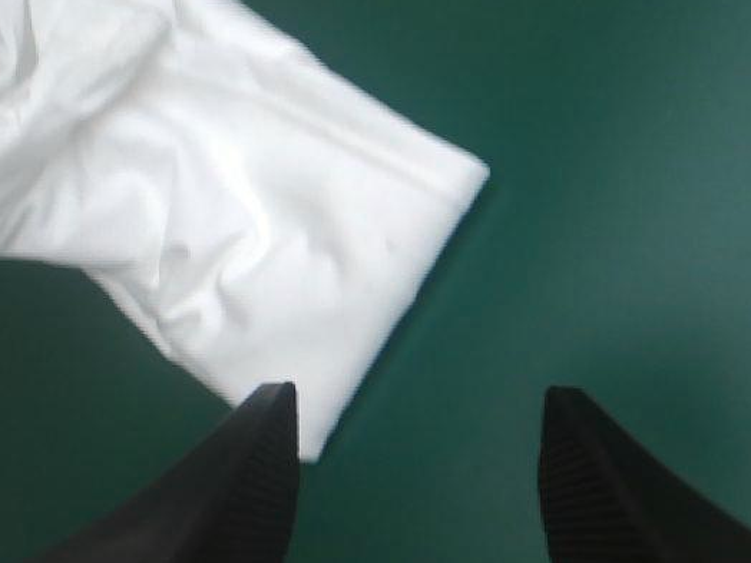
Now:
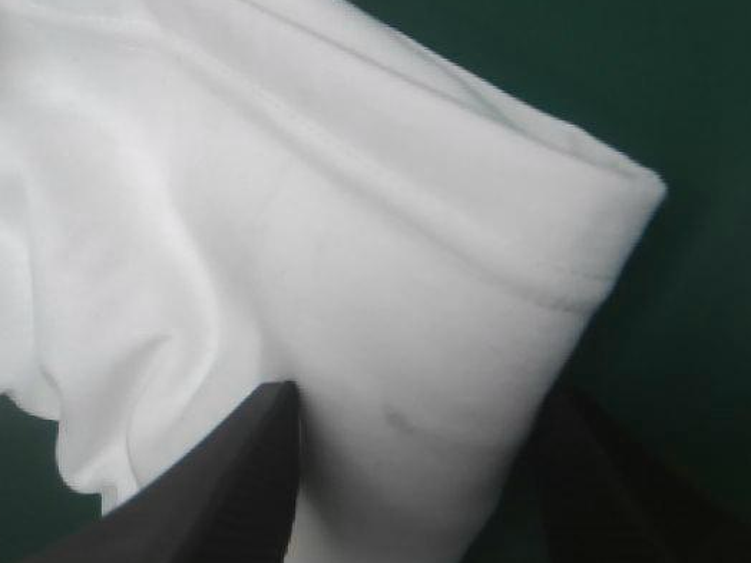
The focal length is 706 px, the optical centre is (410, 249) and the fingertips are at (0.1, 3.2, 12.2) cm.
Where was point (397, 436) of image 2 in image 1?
[389, 251]
